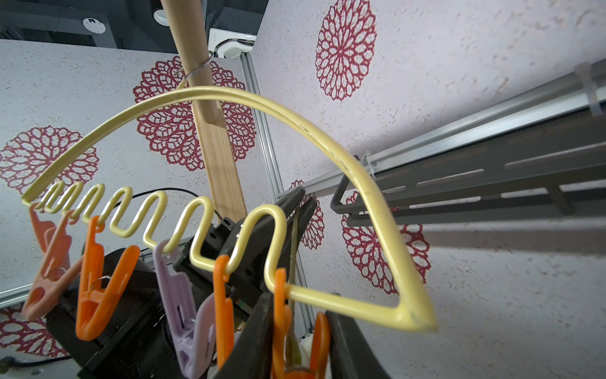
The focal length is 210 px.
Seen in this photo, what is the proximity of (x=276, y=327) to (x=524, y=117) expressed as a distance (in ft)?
0.924

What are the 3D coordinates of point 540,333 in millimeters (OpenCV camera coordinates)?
(288, 166, 254)

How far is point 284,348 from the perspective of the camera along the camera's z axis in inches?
3.38

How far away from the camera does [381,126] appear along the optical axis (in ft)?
1.241

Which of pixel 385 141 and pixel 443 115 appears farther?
pixel 385 141

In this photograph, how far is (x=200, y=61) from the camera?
8.31 inches

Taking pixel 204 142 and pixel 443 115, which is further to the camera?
pixel 204 142

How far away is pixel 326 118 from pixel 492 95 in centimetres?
30.4

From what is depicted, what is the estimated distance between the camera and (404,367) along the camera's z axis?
43.8 cm

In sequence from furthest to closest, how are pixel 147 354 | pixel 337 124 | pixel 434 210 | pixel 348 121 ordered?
pixel 337 124, pixel 348 121, pixel 434 210, pixel 147 354

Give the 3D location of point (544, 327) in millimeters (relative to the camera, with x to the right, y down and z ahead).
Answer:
(288, 156, 249)

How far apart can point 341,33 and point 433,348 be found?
0.572 metres

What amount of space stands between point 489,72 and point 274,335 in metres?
0.331

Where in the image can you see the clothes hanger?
[230,95]

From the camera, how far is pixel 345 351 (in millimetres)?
68

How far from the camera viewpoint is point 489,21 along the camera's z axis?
9.30 inches

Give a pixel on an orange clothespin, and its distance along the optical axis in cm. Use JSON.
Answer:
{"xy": [278, 322], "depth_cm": 8.7}

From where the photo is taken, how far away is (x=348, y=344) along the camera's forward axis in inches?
2.65

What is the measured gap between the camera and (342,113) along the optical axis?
1.481 ft
